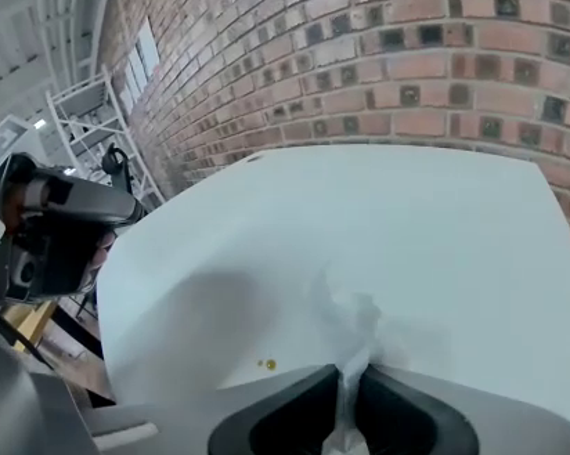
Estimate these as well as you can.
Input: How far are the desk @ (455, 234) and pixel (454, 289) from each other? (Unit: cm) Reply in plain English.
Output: Around 6.8 centimetres.
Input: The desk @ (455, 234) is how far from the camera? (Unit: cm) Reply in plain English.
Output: I'd say 15.1 centimetres.
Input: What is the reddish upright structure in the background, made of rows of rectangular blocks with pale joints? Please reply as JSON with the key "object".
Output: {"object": "brick wall"}
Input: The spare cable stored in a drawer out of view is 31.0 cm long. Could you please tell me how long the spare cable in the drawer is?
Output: 31.0 cm
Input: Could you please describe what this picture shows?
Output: A gripper with black fingers holds a thin, white, tissue-like piece over a white tabletop, with a brick wall behind it and another dark device at the left.
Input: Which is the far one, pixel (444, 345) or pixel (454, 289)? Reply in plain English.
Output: Pixel (454, 289) is further away.
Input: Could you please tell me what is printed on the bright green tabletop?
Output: The tabletop is actually white, not green, and no printing is visible on it.
